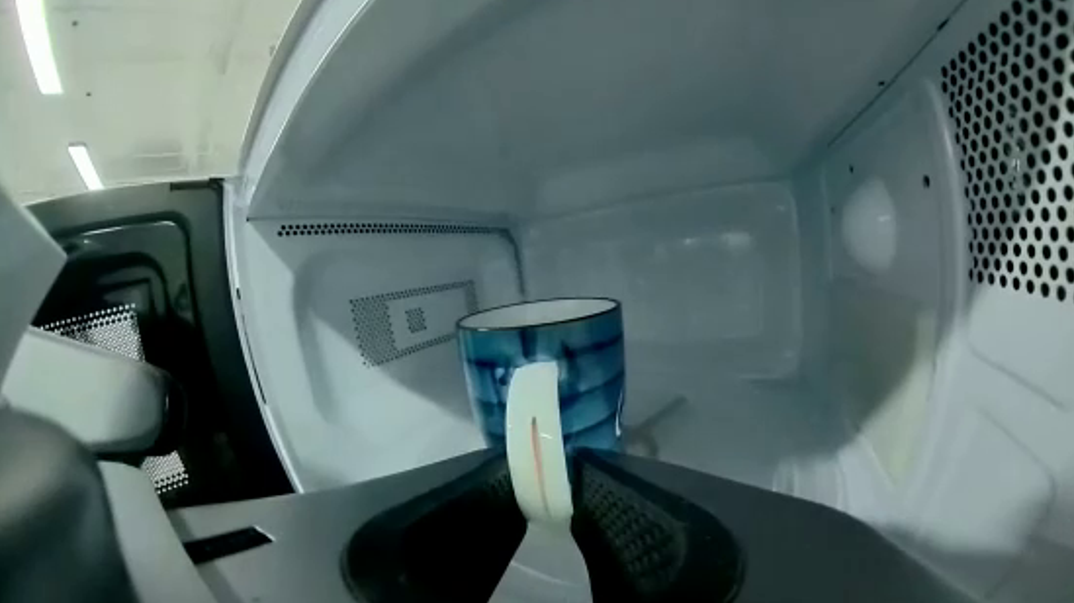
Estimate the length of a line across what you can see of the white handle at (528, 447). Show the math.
Actual span ~ 2.0 cm
Endpoints: (506, 450), (563, 443)
Apparent span = sqrt((563 - 506)**2 + (450 - 443)**2) = 57 px
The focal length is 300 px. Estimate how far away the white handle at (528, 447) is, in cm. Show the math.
Depth = focal length * actual span / apparent span = 300 * 2.0 / 57 = 10.5 cm
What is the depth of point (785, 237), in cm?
20.8
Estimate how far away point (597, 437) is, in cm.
11.5
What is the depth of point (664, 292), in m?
0.28
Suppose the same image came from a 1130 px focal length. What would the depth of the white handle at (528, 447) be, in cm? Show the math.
Depth = focal length * actual span / apparent span = 1130 * 2.0 / 57 = 39.6 cm
